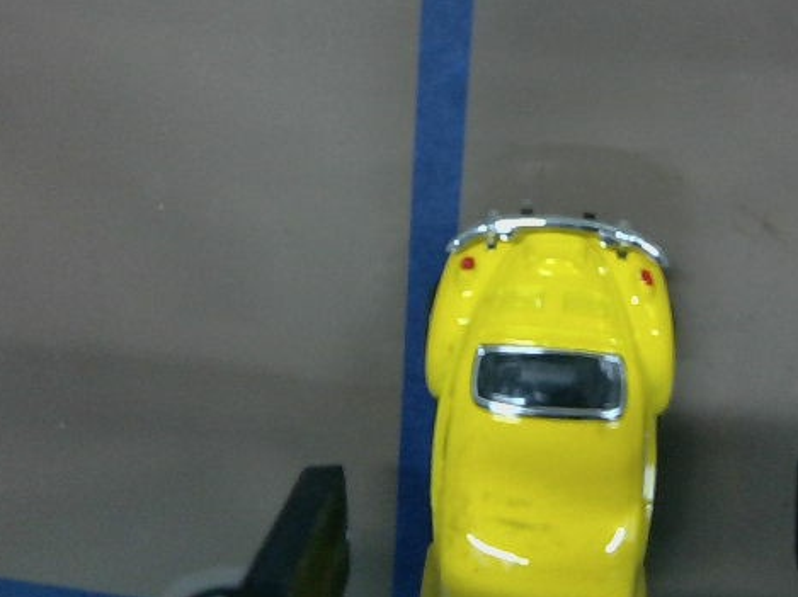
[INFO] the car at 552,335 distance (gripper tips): 0.044 m.
